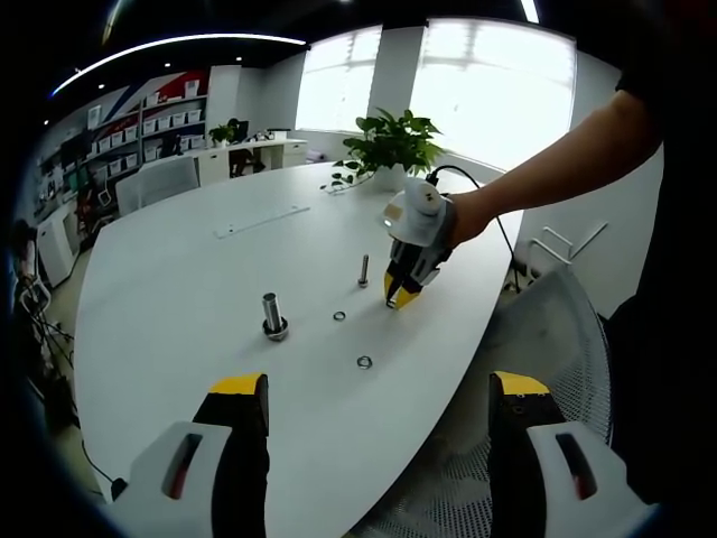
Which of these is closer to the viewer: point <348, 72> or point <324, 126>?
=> Going with point <348, 72>.
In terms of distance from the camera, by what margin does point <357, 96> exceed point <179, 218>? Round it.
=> Point <357, 96> is farther by 7 ft.
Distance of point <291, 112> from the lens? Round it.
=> About 12 ft from the camera.
